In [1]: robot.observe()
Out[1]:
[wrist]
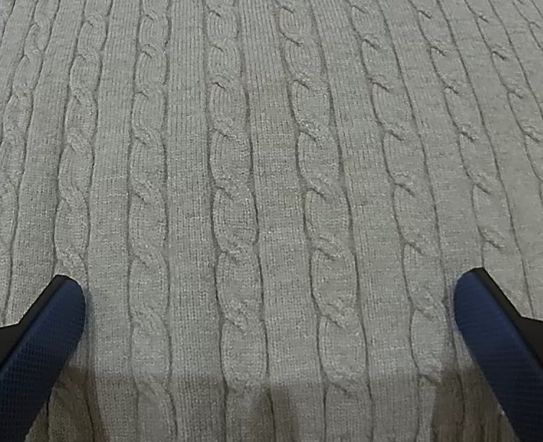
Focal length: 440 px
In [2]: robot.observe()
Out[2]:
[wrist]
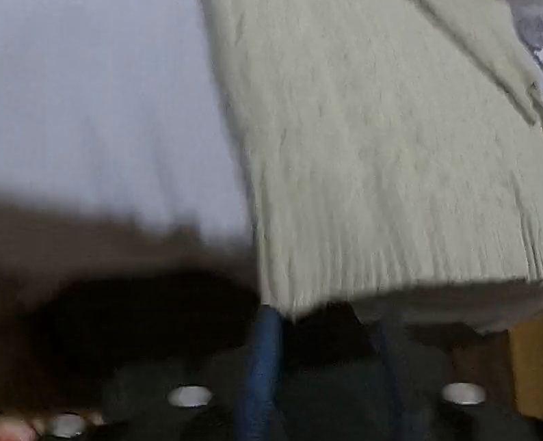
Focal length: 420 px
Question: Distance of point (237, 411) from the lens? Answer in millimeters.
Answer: 82

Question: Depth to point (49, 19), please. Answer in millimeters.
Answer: 121

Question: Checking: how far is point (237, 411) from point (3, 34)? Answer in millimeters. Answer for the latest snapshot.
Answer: 132

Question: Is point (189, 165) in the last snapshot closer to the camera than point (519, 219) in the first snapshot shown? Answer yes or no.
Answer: no

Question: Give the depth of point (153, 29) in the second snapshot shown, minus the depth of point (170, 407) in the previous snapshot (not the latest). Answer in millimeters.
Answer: 49

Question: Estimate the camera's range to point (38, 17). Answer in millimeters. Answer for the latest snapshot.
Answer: 118

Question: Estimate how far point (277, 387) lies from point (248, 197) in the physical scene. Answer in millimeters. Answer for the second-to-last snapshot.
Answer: 53

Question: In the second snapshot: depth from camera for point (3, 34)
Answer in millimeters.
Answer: 108

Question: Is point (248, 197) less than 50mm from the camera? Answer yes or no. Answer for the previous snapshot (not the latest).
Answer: no

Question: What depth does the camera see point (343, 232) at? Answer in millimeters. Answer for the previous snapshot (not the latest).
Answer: 121

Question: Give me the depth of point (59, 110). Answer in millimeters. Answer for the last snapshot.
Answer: 117

